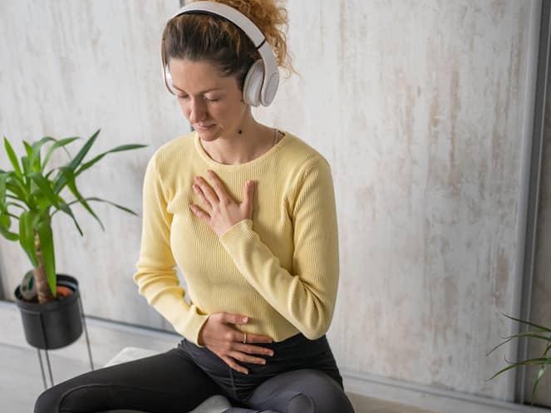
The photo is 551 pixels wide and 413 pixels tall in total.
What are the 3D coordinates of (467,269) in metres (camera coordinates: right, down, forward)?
(0.49, 0.16, 2.12)

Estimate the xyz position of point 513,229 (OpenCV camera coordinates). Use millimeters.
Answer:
(576, 56, 2017)

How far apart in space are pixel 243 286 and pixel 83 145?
0.92 meters

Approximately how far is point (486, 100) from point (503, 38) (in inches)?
5.9

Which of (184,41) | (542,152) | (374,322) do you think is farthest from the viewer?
(374,322)

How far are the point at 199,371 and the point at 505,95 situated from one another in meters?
0.92

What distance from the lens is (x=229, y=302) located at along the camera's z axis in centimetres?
178

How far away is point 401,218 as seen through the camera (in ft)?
7.00

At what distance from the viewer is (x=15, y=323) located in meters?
2.80

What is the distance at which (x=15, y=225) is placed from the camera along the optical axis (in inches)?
105

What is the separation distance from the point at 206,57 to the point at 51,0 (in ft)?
3.19

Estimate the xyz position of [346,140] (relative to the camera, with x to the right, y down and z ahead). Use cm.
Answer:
(18, -16, 211)

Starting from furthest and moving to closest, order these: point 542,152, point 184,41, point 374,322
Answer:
point 374,322
point 542,152
point 184,41

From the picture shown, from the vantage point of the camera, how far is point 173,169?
177cm

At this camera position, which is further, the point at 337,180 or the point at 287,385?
the point at 337,180

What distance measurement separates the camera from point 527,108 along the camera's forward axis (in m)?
1.87

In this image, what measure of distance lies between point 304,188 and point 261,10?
35 cm

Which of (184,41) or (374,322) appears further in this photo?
(374,322)

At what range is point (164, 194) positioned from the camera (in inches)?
70.5

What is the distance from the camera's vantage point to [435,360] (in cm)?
227

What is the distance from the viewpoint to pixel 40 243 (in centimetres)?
226

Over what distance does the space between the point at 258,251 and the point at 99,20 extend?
0.97m
